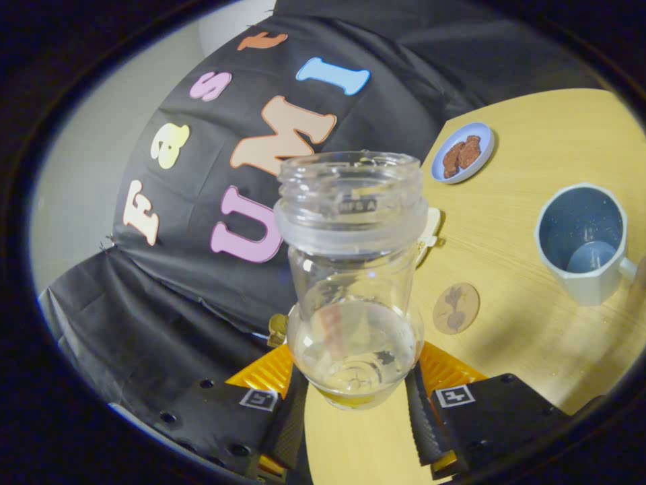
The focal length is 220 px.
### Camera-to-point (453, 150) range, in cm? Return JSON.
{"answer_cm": 43.6}

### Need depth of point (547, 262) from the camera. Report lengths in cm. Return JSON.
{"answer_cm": 9.1}

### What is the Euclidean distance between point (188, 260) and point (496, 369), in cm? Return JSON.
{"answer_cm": 110.4}

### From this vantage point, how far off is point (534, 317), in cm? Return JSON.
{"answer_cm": 13.9}

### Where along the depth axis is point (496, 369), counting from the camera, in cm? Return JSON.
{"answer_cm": 14.6}

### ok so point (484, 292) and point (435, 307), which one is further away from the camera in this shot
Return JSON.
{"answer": "point (435, 307)"}

